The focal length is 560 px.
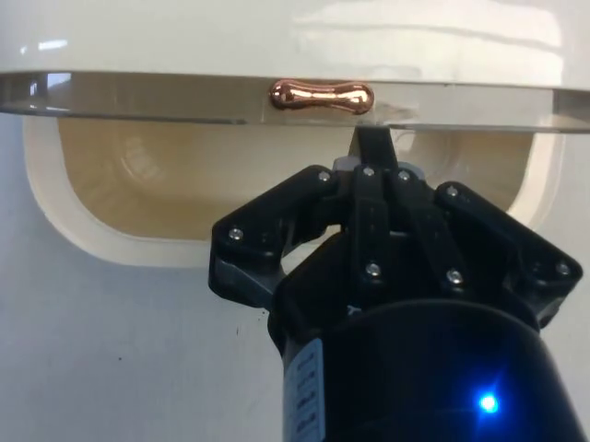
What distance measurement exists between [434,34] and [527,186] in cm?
18.5

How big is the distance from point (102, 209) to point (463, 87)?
0.867 feet

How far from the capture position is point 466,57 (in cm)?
24.3

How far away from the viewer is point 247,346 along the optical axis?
547 millimetres

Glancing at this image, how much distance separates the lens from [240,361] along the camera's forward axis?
0.551 metres

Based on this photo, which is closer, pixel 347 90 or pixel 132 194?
pixel 347 90

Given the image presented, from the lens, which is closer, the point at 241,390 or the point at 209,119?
the point at 209,119

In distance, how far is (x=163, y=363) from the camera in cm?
54.9

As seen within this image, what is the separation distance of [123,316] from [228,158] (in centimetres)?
18.3

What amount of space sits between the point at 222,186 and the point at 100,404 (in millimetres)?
253

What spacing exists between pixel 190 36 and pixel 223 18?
0.015 meters

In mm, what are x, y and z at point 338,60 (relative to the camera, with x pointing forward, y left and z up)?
(237, -18, 72)

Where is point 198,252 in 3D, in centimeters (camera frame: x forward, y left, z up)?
(39.2, 6.9, -1.5)

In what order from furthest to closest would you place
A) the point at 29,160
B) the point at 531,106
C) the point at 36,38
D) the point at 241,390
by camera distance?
the point at 241,390 > the point at 29,160 > the point at 531,106 > the point at 36,38

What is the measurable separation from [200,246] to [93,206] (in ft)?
0.257

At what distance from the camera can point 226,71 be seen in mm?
237

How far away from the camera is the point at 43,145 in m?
0.366

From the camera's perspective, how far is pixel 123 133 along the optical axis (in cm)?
48.8

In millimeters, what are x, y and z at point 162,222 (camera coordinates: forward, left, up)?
(435, 104, 7)

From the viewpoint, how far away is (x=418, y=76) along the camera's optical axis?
0.242m

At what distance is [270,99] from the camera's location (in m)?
0.241

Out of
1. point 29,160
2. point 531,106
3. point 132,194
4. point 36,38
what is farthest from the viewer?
point 132,194
